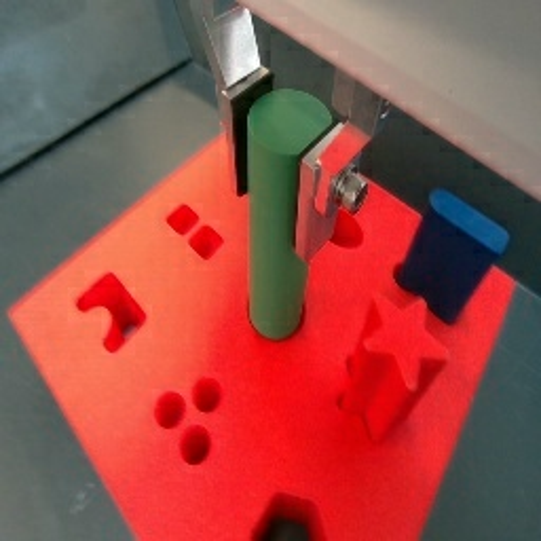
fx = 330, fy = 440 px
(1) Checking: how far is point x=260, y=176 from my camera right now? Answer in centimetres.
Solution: 12.7cm
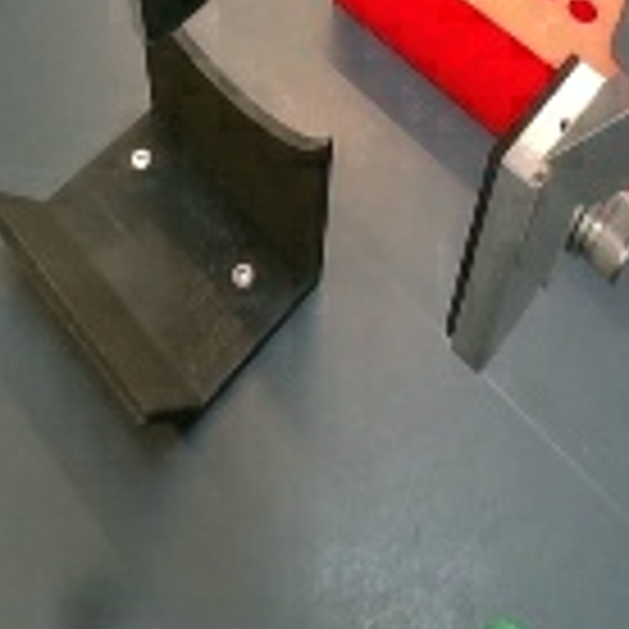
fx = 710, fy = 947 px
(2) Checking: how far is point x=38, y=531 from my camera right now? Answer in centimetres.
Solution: 28.7cm
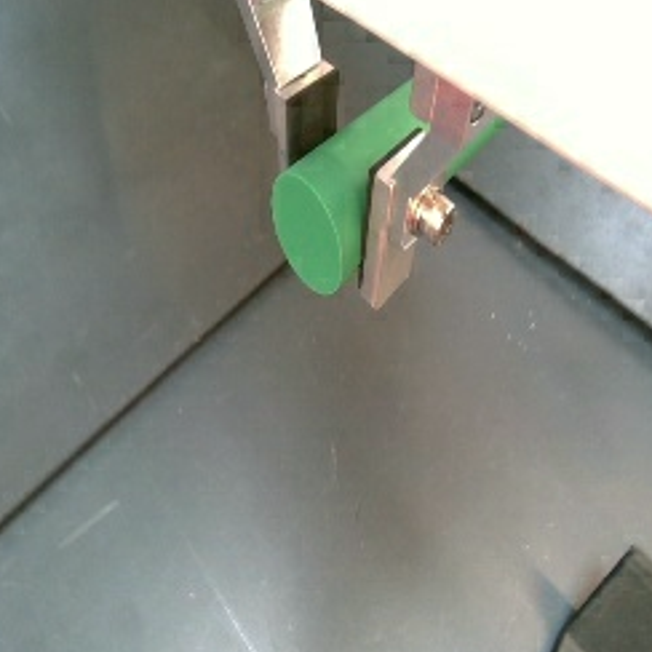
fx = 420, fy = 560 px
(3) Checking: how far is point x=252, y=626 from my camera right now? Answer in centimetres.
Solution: 18.6cm
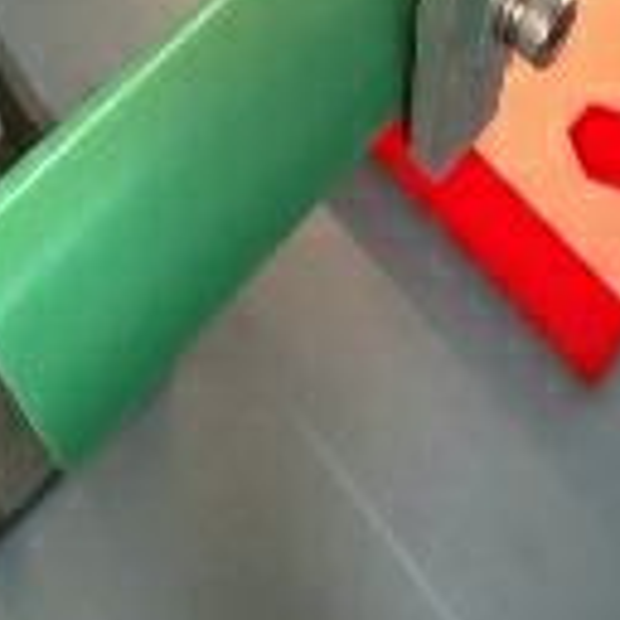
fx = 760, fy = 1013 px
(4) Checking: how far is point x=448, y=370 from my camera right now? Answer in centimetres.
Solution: 32.0cm
